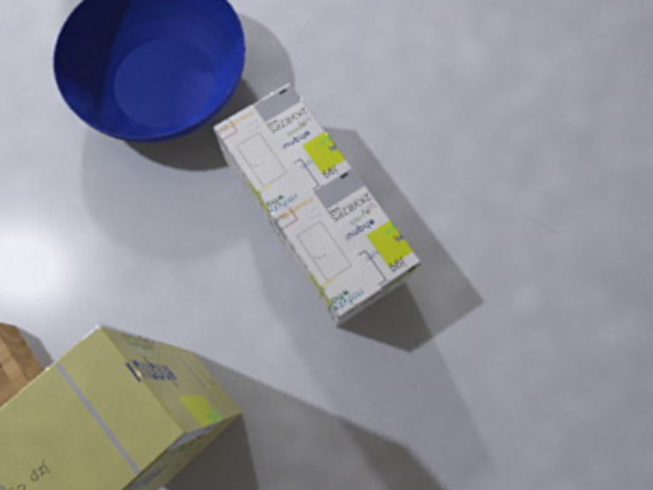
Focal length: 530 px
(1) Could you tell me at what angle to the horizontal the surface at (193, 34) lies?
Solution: About 37 deg.
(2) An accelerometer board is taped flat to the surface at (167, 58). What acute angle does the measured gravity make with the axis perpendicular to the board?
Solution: About 0 deg.
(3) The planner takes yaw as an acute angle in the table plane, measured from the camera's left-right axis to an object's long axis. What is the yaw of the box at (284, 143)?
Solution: About 56 deg.
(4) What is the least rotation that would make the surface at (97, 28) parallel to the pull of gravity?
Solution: About 36 deg.
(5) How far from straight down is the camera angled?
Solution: About 15 deg.
